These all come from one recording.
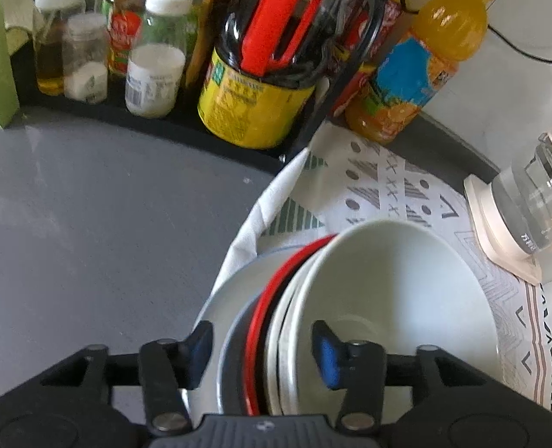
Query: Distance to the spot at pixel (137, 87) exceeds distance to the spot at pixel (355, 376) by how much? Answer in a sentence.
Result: Depth difference is 199 millimeters.
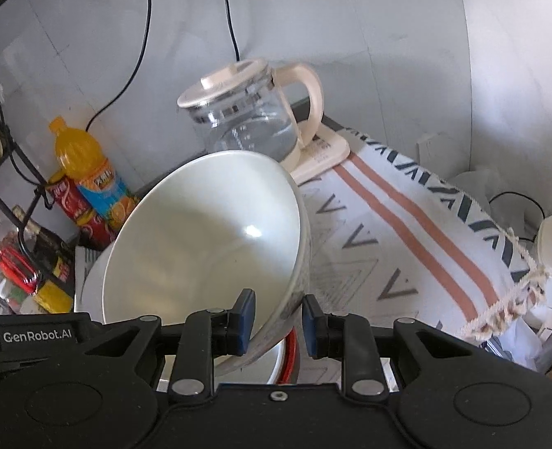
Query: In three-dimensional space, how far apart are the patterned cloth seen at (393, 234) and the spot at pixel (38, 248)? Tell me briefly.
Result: 590 millimeters
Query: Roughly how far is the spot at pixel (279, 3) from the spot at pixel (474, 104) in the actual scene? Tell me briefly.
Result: Best guess: 753 millimeters.
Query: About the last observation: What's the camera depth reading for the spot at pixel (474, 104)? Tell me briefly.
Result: Looks like 831 millimeters.
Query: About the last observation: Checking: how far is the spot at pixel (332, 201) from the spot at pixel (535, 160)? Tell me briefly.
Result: approx 779 millimeters
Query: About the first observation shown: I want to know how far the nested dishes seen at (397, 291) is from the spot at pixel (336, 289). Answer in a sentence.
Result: I get 44 millimeters.
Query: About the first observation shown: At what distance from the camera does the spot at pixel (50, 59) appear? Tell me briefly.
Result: Somewhere near 243 millimeters.
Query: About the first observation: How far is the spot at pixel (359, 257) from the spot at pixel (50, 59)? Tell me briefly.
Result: Just about 351 millimeters.
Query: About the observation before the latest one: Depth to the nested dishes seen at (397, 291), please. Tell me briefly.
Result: Depth: 196 millimeters.
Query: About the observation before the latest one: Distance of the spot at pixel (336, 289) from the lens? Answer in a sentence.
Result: It's about 186 millimeters away.
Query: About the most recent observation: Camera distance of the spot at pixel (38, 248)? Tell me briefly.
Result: About 434 millimeters from the camera.
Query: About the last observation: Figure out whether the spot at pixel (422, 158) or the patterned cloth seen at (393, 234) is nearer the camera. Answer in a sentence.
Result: The patterned cloth seen at (393, 234) is the nearer one.
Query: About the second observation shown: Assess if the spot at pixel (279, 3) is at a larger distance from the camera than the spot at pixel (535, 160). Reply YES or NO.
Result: NO
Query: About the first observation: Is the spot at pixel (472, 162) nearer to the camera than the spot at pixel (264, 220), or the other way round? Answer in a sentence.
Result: I'd say the spot at pixel (264, 220).
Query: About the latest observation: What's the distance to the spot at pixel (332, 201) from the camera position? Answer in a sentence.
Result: I'd estimate 461 millimeters.
